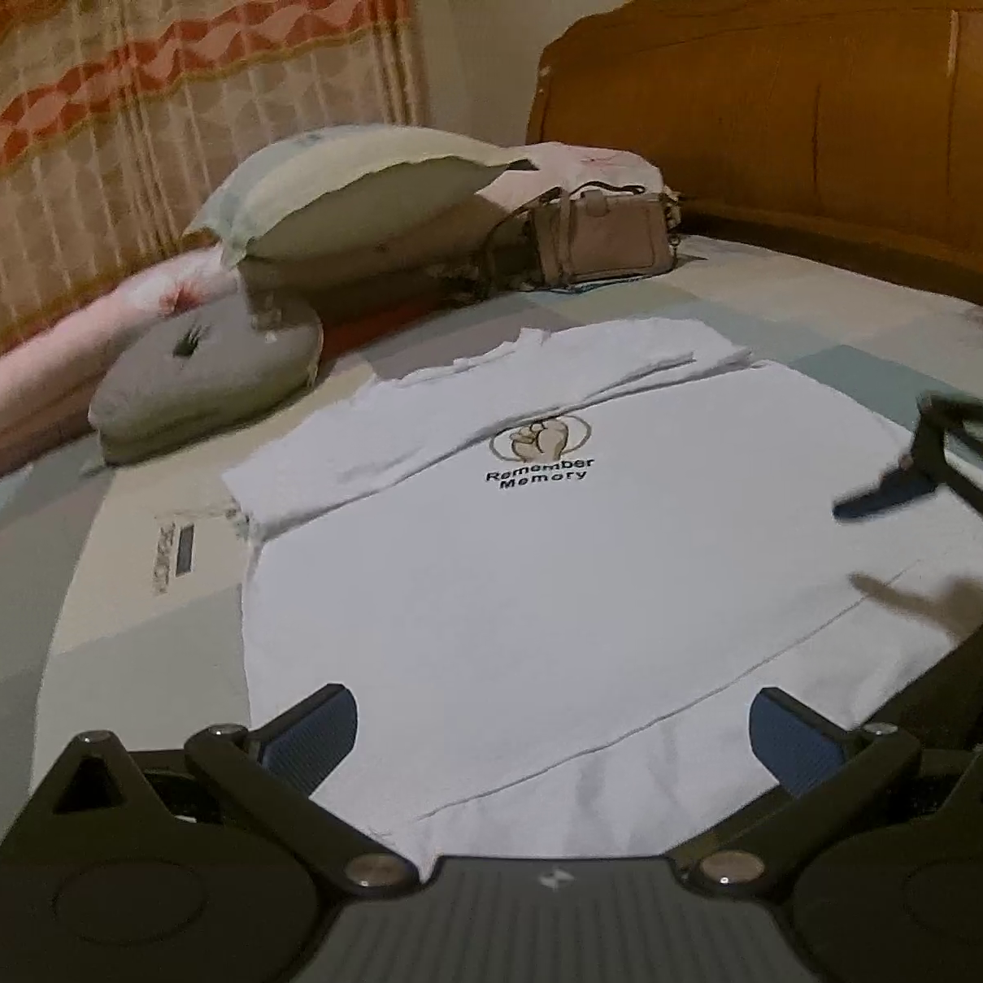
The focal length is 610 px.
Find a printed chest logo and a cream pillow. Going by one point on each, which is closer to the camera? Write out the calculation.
Printed chest logo: at (541, 445), depth ≈ 44.4 cm
Cream pillow: at (337, 189), depth ≈ 61.7 cm
Depths: 44.4 < 61.7
Answer: printed chest logo
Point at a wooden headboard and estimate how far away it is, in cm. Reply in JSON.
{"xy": [811, 137], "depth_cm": 77.2}
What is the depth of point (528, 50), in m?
1.645
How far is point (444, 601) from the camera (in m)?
0.325
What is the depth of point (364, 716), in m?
0.267
